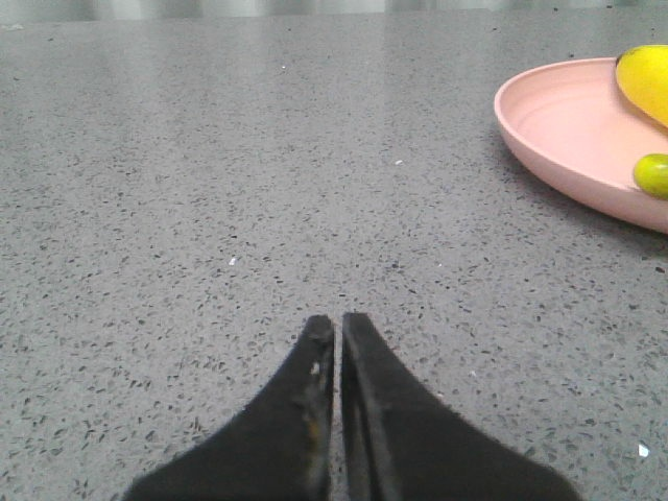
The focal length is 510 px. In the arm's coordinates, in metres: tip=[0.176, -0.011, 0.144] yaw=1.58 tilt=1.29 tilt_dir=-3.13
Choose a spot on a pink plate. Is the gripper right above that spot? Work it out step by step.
Pink plate: pixel (569, 129)
Where the gripper would land: (330, 475)
Gap right in the image ~ 0.144 m
Gap up in the image ~ 0.216 m
Image right, in the arm's axes = (cos(yaw), sin(yaw)) = (cos(1.58), sin(1.58)) = (-0.009, 1.000)
Image up, in the arm's axes = (-sin(yaw), cos(yaw)) = (-1.000, -0.009)
Move = gap right * image right + gap up * image up = 0.144 * (-0.009, 1.000) + 0.216 * (-1.000, -0.009) = (-0.217, 0.142) m
Goal = tip + move = (0.176, -0.011) + (-0.217, 0.142) = (-0.041, 0.131) m
Distance to move = sqrt((-0.217)**2 + 0.142**2) = 0.259 m
Lined up (within 0.02 m)? 0.259 >= 0.02, so no
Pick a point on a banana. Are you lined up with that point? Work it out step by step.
Banana: pixel (646, 78)
Where the gripper would land: (330, 475)
Gap right in the image ~ 0.183 m
Gap up in the image ~ 0.221 m
Image right, in the arm's axes = (cos(yaw), sin(yaw)) = (cos(1.58), sin(1.58)) = (-0.009, 1.000)
Image up, in the arm's axes = (-sin(yaw), cos(yaw)) = (-1.000, -0.009)
Move = gap right * image right + gap up * image up = 0.183 * (-0.009, 1.000) + 0.221 * (-1.000, -0.009) = (-0.223, 0.181) m
Goal = tip + move = (0.176, -0.011) + (-0.223, 0.181) = (-0.047, 0.170) m
Distance to move = sqrt((-0.223)**2 + 0.181**2) = 0.287 m
Lined up (within 0.02 m)? 0.287 >= 0.02, so no
